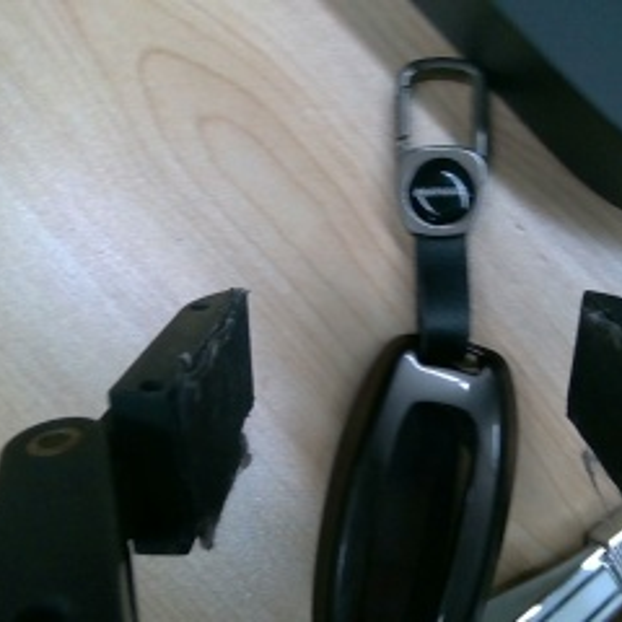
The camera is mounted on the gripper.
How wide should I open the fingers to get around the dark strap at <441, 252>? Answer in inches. About 0.4 in across.
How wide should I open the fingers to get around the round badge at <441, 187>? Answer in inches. About 0.6 in across.
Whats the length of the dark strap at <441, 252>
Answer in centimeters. Roughly 2.9 cm.
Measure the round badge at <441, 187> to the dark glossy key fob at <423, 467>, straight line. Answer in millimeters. Somewhere around 64 mm.
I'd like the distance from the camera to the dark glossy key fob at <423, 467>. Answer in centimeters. It's about 12.7 cm away.
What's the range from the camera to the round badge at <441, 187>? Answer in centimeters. Its depth is about 13.0 cm.
